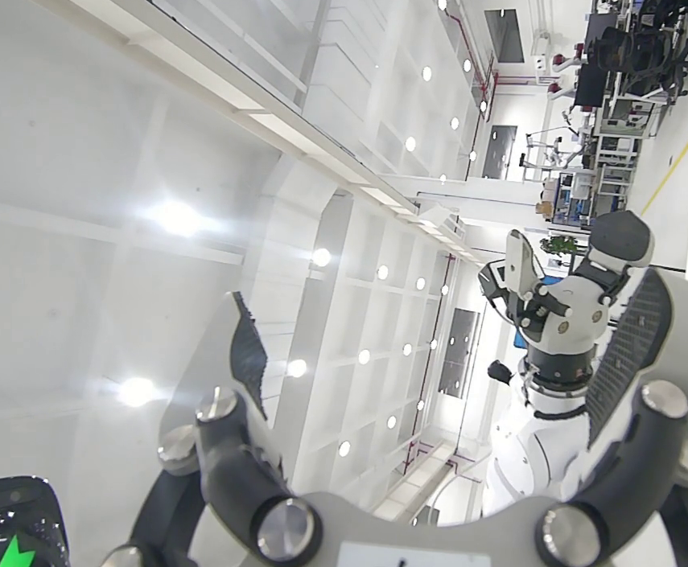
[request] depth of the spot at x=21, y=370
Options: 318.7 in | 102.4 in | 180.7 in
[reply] 102.4 in
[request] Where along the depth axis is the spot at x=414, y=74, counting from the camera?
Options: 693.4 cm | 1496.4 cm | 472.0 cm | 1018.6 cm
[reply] 472.0 cm
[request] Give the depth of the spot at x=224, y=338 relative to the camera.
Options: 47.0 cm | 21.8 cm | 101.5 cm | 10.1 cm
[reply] 10.1 cm
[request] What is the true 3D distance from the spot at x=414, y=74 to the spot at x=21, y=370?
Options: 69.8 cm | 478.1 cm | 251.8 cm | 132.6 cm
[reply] 478.1 cm
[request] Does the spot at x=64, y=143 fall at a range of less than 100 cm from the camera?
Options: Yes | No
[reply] No
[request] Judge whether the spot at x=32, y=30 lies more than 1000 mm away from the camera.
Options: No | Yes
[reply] Yes
